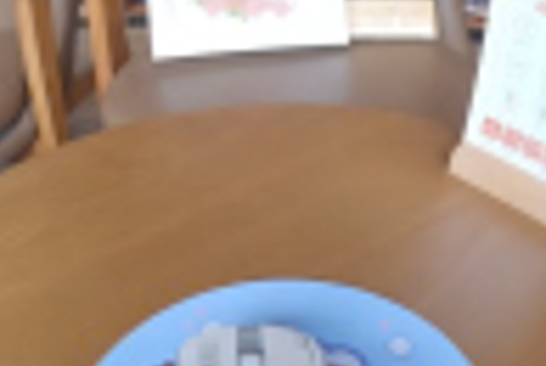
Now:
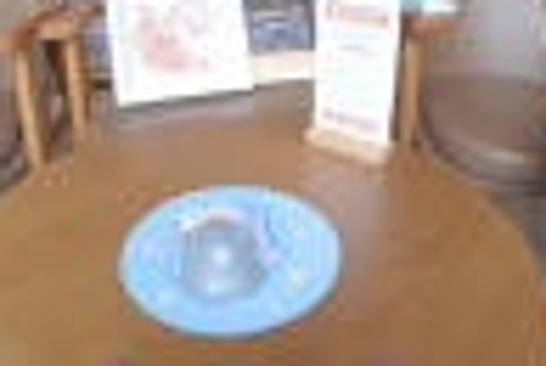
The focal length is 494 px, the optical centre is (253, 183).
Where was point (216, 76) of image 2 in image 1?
[296, 23]
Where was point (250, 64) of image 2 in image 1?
[345, 10]
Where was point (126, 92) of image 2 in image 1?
[166, 41]
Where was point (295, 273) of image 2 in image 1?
out of view
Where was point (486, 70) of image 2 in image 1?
out of view
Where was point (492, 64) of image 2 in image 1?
out of view
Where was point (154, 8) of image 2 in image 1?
out of view
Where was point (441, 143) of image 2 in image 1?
out of view
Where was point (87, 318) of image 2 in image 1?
out of view
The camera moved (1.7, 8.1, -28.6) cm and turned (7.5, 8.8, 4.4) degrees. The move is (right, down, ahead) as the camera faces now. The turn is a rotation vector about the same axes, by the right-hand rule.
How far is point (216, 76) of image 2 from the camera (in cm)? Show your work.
In image 1: (296, 23)
Lens distortion: too large to triangulate
Depth by eye ~ 101.1 cm
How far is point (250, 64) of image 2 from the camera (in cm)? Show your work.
In image 1: (345, 10)
Lens distortion: too large to triangulate
Depth by eye ~ 102.9 cm
